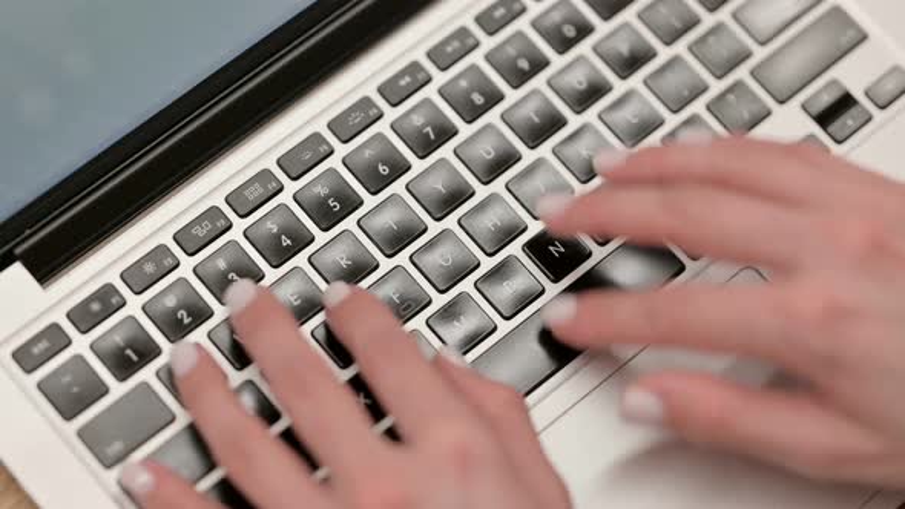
1. Quick question, how long is the black key at pixel column 809, row 54 (millimetres)?
38 millimetres.
